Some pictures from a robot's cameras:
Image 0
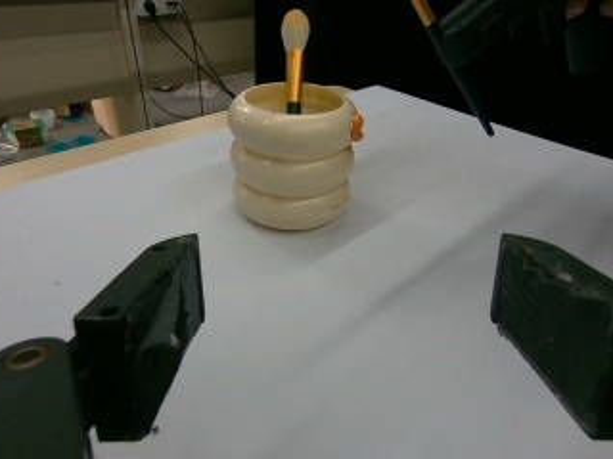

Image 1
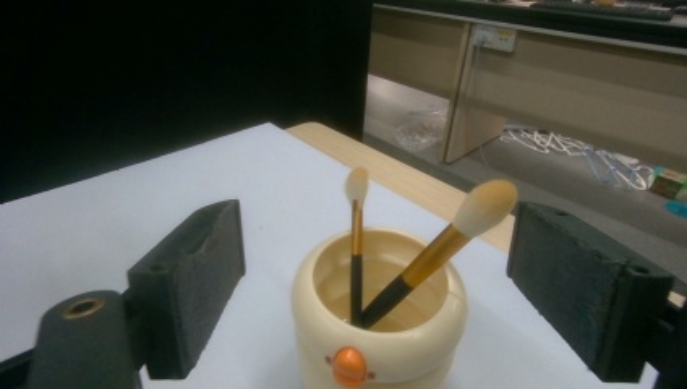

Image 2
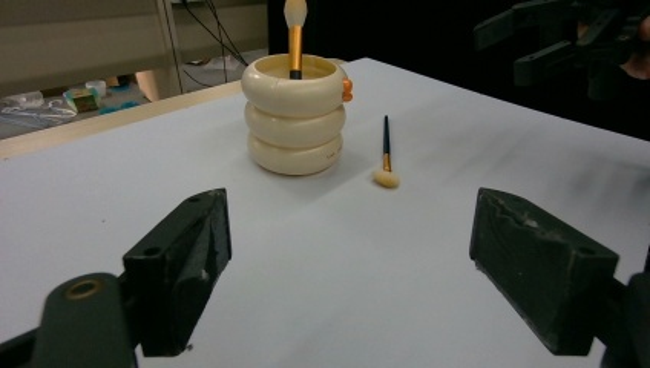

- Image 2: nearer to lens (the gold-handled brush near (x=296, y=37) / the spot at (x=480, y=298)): the spot at (x=480, y=298)
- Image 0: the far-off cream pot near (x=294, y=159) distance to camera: 12 inches
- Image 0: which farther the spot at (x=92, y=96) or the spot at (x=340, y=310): the spot at (x=92, y=96)
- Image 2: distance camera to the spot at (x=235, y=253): 10 inches
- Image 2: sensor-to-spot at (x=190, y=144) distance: 15 inches
